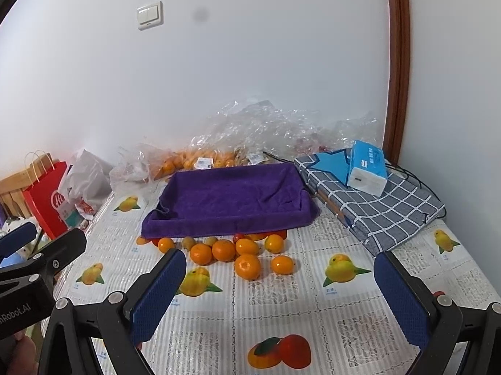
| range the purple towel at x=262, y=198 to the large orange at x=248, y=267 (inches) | 8.1 |
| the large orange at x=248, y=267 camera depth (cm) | 32.8 |
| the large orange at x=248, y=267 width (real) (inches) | 1.7 |
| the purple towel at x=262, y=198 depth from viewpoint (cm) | 50.9 |
